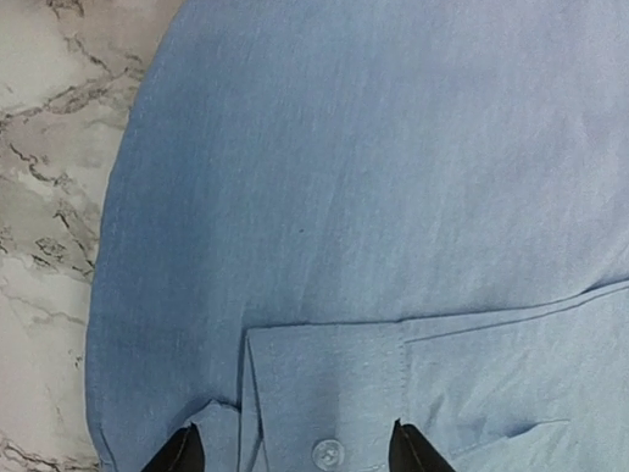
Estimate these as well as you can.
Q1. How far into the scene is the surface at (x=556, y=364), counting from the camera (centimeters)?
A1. Looks like 16.8 centimeters.

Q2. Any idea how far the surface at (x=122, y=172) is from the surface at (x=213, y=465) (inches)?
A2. roughly 4.7 inches

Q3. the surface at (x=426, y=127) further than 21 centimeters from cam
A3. No.

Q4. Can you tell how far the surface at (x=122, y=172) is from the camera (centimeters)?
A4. Its depth is about 14.1 centimeters.

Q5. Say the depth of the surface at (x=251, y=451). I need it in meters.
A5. Approximately 0.146 meters.

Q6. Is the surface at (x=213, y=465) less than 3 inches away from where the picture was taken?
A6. No.

